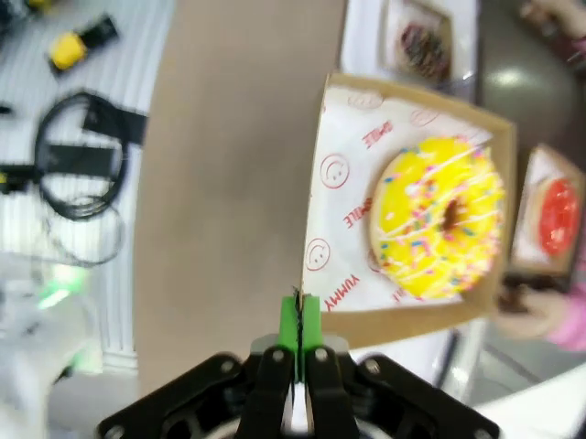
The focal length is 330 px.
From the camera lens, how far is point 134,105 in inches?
20.80

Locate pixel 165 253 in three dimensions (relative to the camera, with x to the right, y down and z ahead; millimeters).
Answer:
(-183, 39, 448)

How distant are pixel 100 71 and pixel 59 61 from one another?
0.087 metres

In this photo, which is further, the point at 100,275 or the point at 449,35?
the point at 100,275

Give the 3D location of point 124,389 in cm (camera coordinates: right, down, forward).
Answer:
(-82.1, 78.7, 132.2)

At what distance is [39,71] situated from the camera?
1.514 feet

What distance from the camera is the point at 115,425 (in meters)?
0.067

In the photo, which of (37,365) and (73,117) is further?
(73,117)

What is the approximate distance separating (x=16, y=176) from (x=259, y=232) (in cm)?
48.7

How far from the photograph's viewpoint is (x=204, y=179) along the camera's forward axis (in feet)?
1.453

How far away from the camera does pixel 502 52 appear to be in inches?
12.57

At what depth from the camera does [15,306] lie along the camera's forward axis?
1.391ft

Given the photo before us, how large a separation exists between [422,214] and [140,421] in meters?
0.168

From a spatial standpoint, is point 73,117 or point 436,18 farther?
point 73,117

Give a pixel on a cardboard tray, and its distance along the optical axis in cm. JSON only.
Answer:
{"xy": [348, 183], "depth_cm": 17.8}

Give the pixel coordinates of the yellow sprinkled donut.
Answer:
(439,219)

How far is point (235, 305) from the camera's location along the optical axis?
483 mm

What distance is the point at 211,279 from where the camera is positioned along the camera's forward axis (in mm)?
469

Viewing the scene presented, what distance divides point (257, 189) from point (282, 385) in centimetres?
39.2
